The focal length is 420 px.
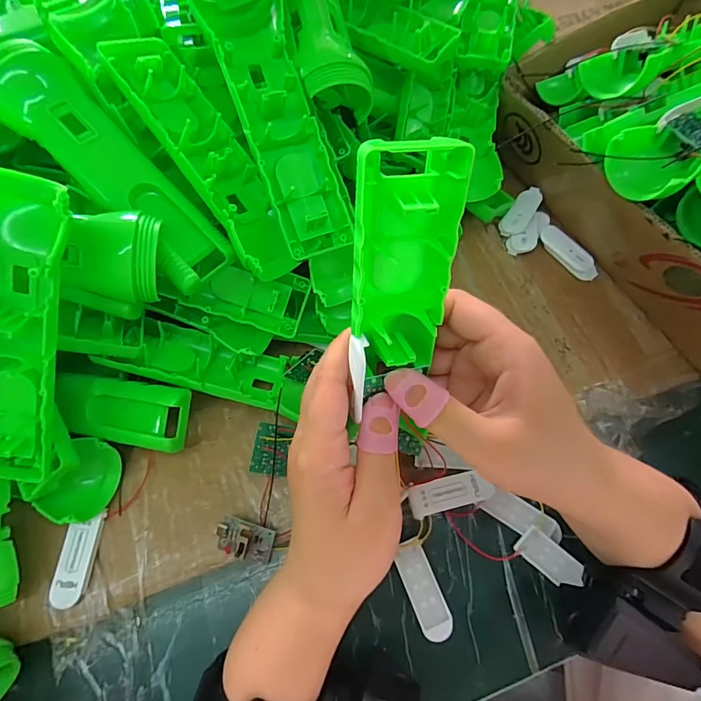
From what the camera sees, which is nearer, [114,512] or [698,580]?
[698,580]

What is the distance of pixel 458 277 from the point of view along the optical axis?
0.35 meters

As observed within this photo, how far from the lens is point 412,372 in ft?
0.64

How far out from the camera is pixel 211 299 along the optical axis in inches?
11.03

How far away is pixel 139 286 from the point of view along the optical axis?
0.756ft

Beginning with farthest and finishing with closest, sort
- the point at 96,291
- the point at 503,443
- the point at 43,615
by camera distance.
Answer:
the point at 43,615
the point at 96,291
the point at 503,443

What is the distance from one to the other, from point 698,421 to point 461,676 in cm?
24.1

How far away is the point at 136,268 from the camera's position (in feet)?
0.74

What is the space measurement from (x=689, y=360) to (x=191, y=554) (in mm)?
379

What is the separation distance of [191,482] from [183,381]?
0.07 meters

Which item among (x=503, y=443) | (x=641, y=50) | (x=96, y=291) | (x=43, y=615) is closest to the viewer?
(x=503, y=443)

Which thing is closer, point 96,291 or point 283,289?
point 96,291

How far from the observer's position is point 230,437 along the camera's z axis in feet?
1.00

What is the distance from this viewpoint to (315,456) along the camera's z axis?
0.19m

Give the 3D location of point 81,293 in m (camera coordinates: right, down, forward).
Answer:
(-0.148, -0.031, 0.232)

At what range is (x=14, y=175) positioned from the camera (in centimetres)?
19.9

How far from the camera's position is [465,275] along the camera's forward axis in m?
0.35

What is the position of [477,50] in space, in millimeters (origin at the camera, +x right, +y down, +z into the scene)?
(101, -239, 336)

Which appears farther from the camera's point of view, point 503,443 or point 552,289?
point 552,289

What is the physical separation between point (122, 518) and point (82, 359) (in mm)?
110

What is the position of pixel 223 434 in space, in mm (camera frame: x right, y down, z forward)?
(-92, 61, 306)

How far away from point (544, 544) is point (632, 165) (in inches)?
9.95
